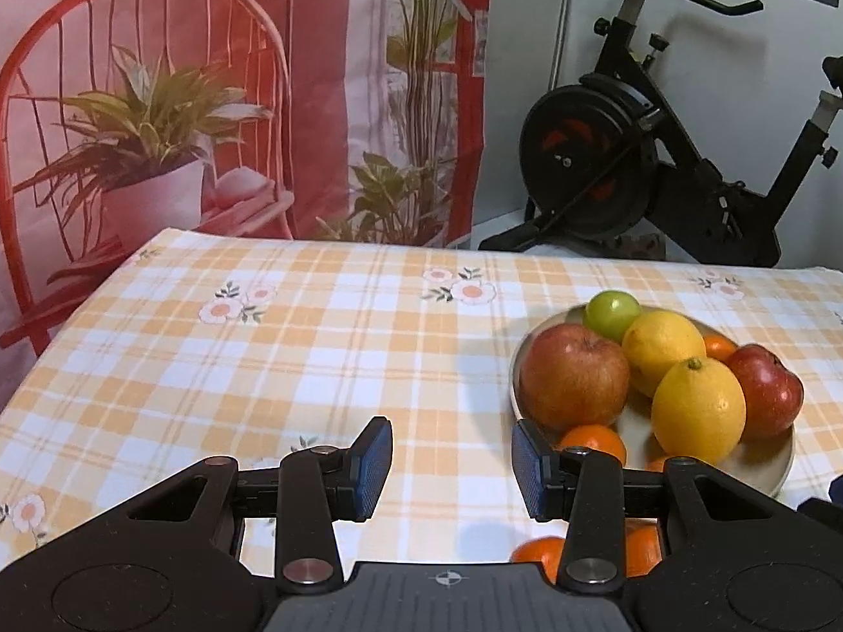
**Question:** If this photo were turned upside down, which would then appear lower in it: the brownish fruit at (575, 374) or the black exercise bike at (593, 171)?
**Answer:** The black exercise bike.

**Question:** If the rule is 'grab the black exercise bike at (593, 171) unless it is closer to the camera than the brownish fruit at (575, 374)', should the black exercise bike at (593, 171) be grabbed?
**Answer:** Yes.

**Question:** If someone accidentally deleted half the image and the brownish fruit at (575, 374) survived, which half went, right or left?
**Answer:** Left.

**Question:** Would the black exercise bike at (593, 171) need a longer hook than the brownish fruit at (575, 374) to pull it in to the camera?
**Answer:** Yes.

